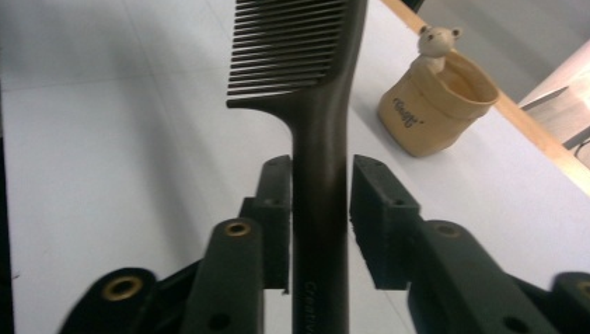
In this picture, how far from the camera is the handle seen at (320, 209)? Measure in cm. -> 8.7
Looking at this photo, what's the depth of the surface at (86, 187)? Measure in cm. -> 20.3
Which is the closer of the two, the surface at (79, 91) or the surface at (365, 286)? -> surface at (365, 286)
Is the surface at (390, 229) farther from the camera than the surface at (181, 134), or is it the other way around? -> surface at (181, 134)
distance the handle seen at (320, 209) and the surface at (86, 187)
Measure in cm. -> 18.8
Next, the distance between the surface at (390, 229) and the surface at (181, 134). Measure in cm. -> 21.6
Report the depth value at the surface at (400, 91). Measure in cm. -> 28.9
